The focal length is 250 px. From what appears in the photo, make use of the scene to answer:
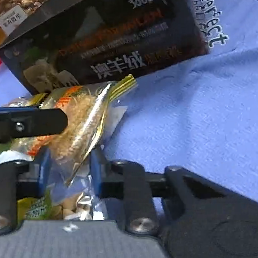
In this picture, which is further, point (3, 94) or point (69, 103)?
point (3, 94)

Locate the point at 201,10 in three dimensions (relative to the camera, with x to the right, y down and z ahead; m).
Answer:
(0.084, -0.120, 0.236)

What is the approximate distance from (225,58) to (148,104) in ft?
0.220

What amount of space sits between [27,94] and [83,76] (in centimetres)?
12.5

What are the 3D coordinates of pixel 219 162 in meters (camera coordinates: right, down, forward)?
(0.051, 0.019, 0.129)

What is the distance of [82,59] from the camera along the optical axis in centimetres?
21.3

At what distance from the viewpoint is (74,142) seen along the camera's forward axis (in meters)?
0.145

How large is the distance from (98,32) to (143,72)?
5.2 centimetres

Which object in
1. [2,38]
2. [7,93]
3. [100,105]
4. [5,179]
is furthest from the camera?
[2,38]

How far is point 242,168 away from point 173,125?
5.6 centimetres

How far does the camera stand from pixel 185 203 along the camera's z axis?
0.073m

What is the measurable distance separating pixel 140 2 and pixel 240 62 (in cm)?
8.3

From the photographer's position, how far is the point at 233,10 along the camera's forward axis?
8.23 inches

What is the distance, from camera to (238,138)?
13.2 cm

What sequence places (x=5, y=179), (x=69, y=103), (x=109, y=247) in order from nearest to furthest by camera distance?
(x=109, y=247) < (x=5, y=179) < (x=69, y=103)

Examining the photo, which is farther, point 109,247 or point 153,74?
point 153,74

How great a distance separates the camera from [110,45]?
0.194 meters

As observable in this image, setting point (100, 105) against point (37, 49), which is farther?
point (37, 49)

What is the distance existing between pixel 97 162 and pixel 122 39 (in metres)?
0.116

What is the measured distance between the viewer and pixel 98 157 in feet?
0.369

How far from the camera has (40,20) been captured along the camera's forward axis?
0.199 m

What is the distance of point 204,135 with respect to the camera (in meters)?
0.144

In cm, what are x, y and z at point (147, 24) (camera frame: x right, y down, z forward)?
(1.6, -7.6, 17.3)
